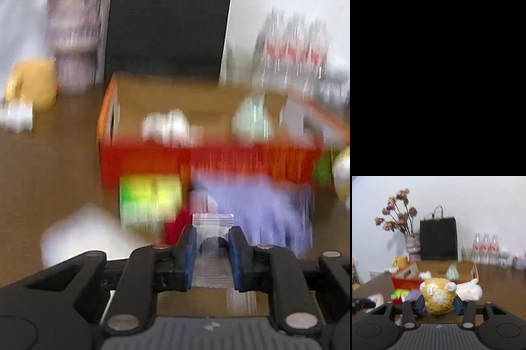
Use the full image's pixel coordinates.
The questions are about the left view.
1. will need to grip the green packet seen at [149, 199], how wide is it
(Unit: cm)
6.3 centimeters
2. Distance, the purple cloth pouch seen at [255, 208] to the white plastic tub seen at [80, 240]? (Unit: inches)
6.3 inches
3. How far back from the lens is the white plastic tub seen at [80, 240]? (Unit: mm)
211 millimeters
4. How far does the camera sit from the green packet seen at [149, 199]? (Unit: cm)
30.0 centimeters
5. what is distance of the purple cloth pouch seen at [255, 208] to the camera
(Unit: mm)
282 millimeters
